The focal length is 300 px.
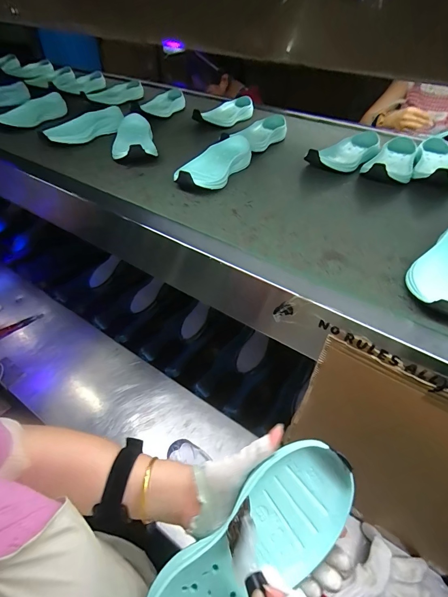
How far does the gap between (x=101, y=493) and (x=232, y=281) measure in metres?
0.65

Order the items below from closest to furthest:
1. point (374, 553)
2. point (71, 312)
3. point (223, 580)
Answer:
point (223, 580) → point (374, 553) → point (71, 312)

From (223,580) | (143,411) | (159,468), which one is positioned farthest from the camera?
(143,411)

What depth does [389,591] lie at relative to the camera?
461 mm

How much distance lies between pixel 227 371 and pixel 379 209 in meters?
0.51

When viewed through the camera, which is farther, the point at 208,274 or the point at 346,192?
the point at 208,274

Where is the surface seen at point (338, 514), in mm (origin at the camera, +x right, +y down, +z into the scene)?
(105, 200, 280)

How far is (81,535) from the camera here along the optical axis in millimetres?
208

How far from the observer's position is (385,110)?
1.03 m

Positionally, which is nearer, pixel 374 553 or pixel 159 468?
pixel 159 468

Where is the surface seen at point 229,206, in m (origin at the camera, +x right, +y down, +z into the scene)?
(0.008, -0.153, 0.506)

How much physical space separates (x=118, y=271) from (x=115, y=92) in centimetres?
56.7

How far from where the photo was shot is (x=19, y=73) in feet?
3.72

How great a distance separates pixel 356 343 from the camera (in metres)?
0.34

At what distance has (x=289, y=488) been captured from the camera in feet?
0.96

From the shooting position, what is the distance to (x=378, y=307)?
35.0 centimetres

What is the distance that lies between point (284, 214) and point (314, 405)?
298mm

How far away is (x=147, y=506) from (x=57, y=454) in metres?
0.10

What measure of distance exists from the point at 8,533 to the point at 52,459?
13.1 cm

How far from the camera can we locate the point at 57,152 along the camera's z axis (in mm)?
671

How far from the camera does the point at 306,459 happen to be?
29.0 centimetres

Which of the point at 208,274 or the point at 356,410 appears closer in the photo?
the point at 356,410

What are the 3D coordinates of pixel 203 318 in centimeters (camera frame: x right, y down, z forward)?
(-5.8, 5.7, 86.7)
